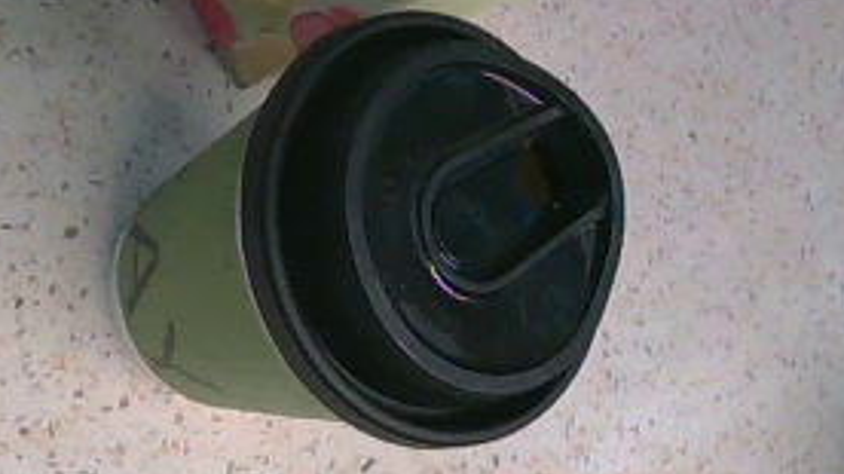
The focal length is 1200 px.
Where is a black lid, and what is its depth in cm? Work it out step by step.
Pixel: (432, 212)
Opposite edges: (334, 409), (512, 53)
Size in the image = sqrt((512 - 334)^2 + (409 - 53)^2) = 398 px
Physical size ≈ 7.9 cm
Distance = focal length * physical size / size in the image = 1200 * 7.9 / 398 = 23.8 cm
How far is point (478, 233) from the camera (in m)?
0.237
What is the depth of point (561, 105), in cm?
24.7
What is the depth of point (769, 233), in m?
0.477
